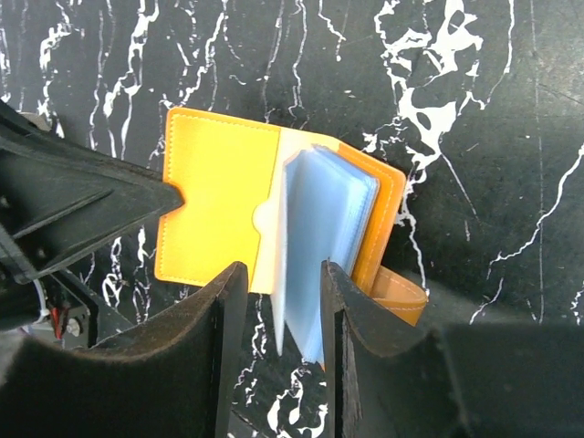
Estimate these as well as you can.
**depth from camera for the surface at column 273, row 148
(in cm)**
21 centimetres.

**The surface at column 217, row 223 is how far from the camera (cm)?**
It's 22 centimetres away.

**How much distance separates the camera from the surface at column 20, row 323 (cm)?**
I'd estimate 42 centimetres.

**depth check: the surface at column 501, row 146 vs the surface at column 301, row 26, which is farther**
The surface at column 301, row 26 is the more distant one.

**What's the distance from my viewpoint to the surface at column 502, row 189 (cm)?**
Maybe 17 centimetres.

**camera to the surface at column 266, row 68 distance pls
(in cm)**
About 23 centimetres from the camera.

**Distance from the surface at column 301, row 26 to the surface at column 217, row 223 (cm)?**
It comes to 12 centimetres.

